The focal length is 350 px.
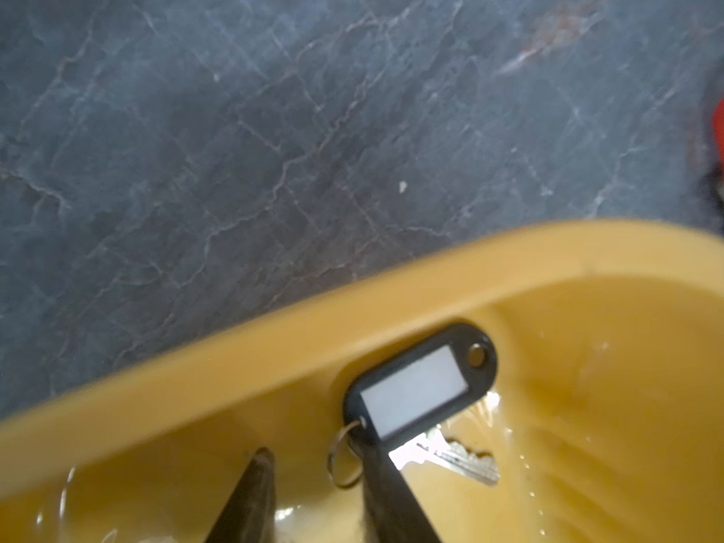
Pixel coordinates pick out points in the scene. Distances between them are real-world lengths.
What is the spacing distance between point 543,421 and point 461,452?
0.081 ft

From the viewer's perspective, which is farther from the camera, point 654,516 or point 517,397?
point 517,397

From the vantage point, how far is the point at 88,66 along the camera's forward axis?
0.250 feet

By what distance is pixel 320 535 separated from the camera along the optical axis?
0.102m

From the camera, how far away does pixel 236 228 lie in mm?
90

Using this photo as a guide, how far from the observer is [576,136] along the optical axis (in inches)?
4.58

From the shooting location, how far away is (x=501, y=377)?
109 mm

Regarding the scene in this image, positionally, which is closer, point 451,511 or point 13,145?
point 13,145

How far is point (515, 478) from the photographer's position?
0.382ft

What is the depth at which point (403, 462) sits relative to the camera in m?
0.106

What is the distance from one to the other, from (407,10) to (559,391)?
0.104m

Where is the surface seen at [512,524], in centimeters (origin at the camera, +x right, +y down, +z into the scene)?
(4.7, 7.5, 11.8)

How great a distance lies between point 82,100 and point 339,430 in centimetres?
10.6

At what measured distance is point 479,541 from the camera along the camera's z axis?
0.116 metres

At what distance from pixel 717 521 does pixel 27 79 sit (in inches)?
6.65

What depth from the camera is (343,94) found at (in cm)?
9.5

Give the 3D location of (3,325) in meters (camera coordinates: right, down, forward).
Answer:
(-0.090, 0.013, 0.076)

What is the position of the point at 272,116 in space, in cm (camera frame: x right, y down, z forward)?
(-2.4, -3.9, 9.0)

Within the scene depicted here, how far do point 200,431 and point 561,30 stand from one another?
15.1 centimetres

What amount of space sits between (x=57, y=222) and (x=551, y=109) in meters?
0.142
